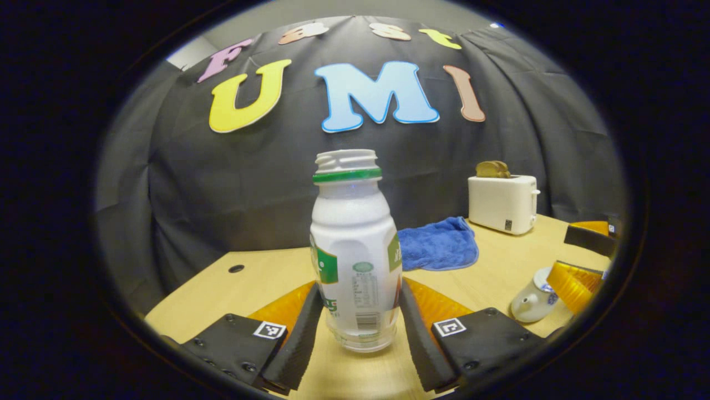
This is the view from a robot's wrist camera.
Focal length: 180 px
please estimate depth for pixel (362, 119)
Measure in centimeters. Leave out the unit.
47.4
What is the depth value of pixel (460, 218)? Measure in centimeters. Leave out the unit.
41.1
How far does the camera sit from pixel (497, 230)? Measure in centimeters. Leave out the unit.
41.1
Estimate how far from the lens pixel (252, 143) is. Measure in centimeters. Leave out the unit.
46.3
